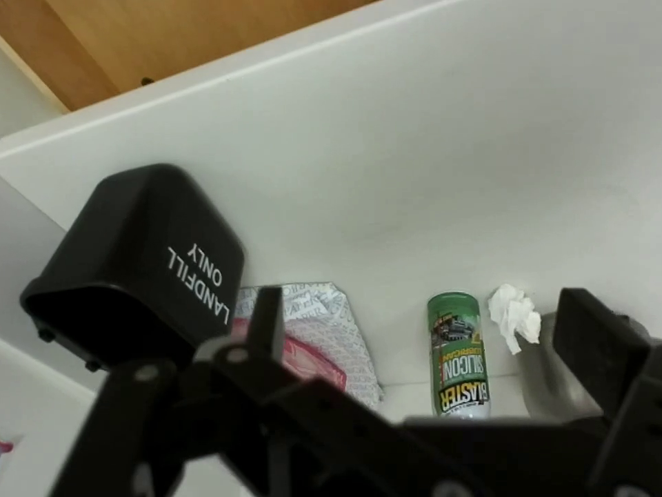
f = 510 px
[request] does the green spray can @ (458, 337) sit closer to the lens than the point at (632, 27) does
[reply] no
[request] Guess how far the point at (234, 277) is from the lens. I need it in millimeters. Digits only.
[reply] 545
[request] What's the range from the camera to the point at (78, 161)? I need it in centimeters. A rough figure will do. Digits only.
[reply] 52
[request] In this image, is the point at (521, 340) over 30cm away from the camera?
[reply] yes
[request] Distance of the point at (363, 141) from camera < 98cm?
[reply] yes
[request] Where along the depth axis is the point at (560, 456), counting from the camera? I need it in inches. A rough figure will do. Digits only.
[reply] 3
